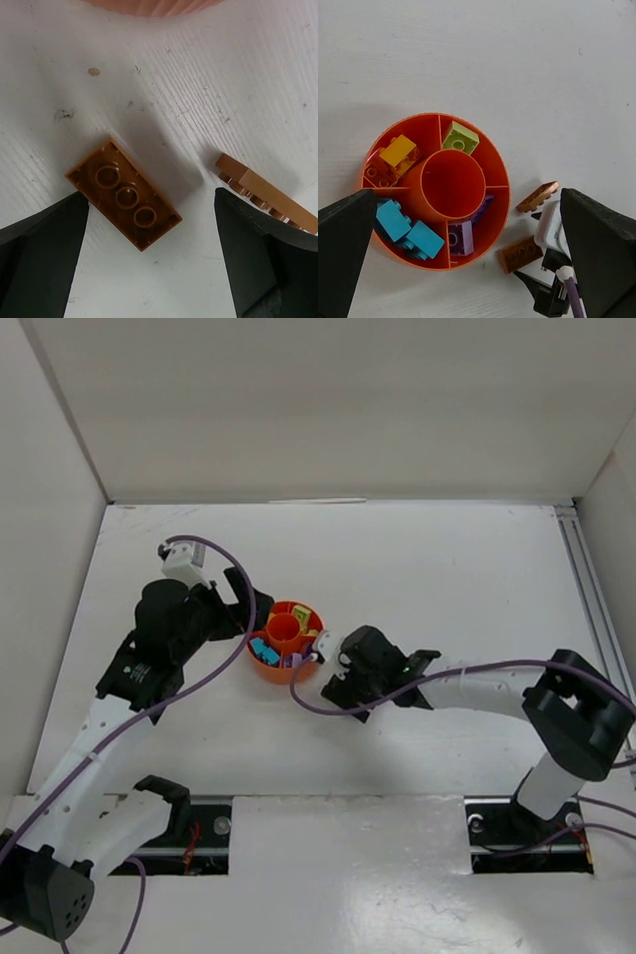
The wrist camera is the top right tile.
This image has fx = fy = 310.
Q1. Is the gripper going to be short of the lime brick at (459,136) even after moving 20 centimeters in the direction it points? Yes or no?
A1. No

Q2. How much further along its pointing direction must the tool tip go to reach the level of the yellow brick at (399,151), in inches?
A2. 4.3 inches

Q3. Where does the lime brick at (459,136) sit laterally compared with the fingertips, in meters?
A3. 0.012 meters left

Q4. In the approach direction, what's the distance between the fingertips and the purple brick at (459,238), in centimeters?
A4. 5.0 centimeters

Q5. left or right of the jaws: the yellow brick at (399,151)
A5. Left

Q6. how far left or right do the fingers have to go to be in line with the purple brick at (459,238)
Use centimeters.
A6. 1.2 centimeters left

